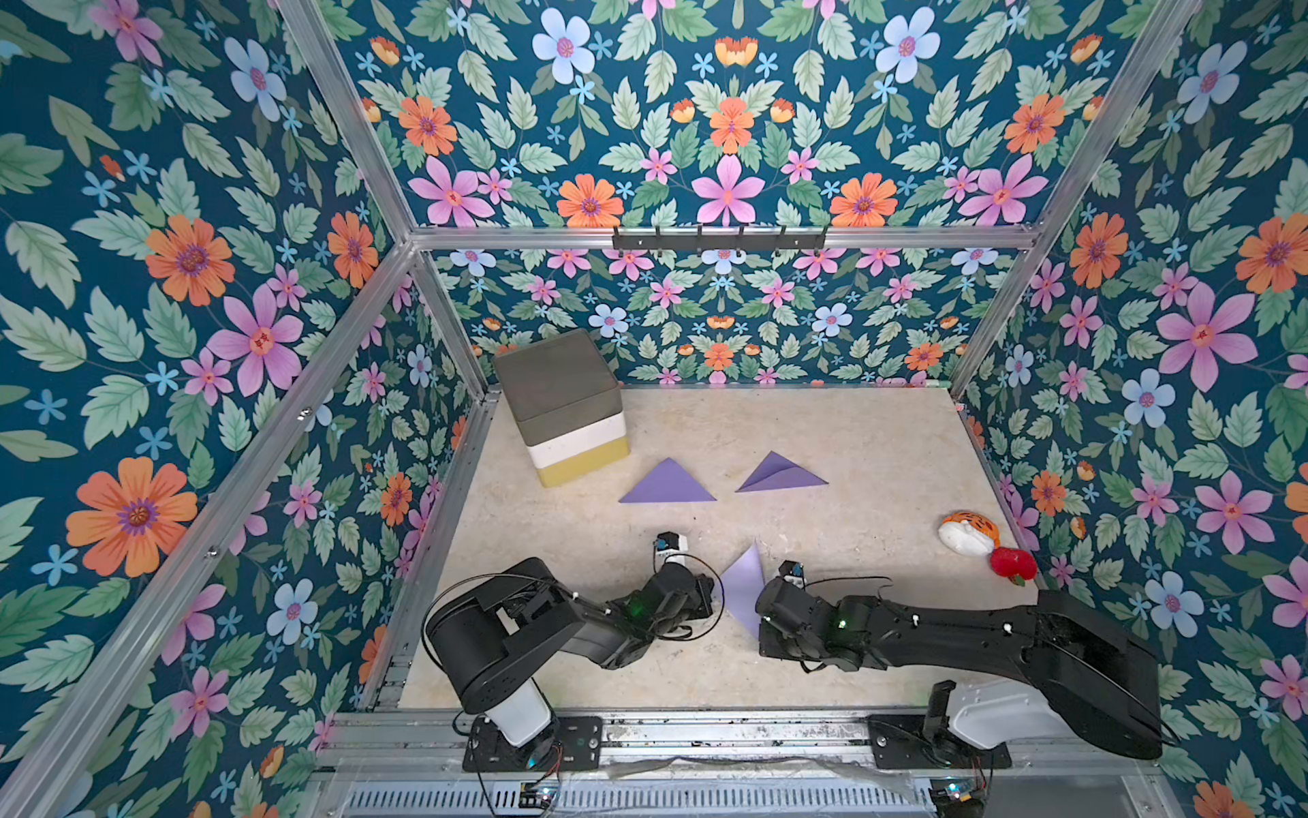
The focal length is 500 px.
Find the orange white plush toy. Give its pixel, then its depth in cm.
(966, 532), 90.8 cm
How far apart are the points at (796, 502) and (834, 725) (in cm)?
40.0
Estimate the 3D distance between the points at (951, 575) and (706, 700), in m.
0.502
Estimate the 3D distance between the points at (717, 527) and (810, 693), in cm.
33.1
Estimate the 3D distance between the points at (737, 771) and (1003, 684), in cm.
39.2
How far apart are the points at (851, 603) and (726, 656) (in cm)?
29.5
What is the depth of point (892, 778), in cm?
71.0
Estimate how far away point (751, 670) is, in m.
0.823
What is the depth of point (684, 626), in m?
0.808
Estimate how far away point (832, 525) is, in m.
0.993
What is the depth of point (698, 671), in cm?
82.6
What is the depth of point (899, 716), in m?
0.772
